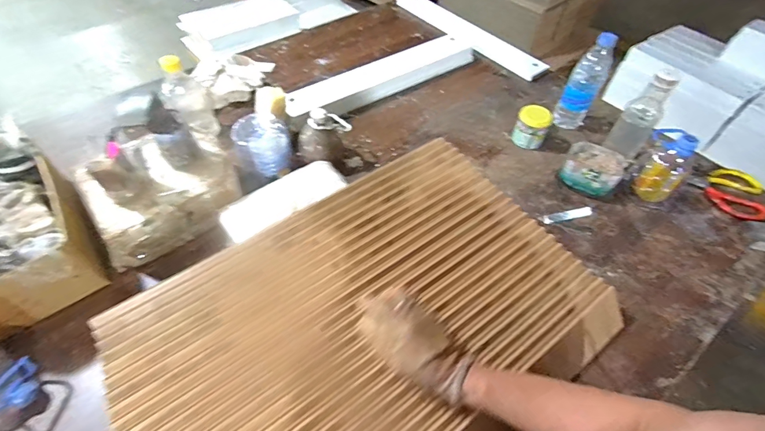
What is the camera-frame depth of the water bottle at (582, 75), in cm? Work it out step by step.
Opposite edges: (614, 34), (558, 127)
Real span across the view ≈ 24.2 cm
Span in the image = √((614 - 558)² + (127 - 34)²) = 109 px
Focal length ≈ 390 px
Distance = focal length × real span / span in the image = 390 × 24.2 / 109 = 86.6 cm
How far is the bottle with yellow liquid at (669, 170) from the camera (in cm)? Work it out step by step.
Opposite edges: (684, 130), (645, 202)
Real span across the view ≈ 15.4 cm
Span in the image = √((684 - 645)² + (202 - 130)²) = 82 px
Distance = focal length × real span / span in the image = 390 × 15.4 / 82 = 73.2 cm
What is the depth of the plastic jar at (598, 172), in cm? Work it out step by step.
Opposite edges: (567, 154), (621, 180)
Real span across the view ≈ 12.2 cm
Span in the image = √((621 - 567)² + (180 - 154)²) = 60 px
Distance = focal length × real span / span in the image = 390 × 12.2 / 60 = 79.3 cm
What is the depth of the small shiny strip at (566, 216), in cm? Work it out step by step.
Opposite edges: (541, 221), (592, 210)
Real span across the view ≈ 10.1 cm
Span in the image = √((592 - 541)² + (221 - 210)²) = 52 px
Distance = focal length × real span / span in the image = 390 × 10.1 / 52 = 75.8 cm
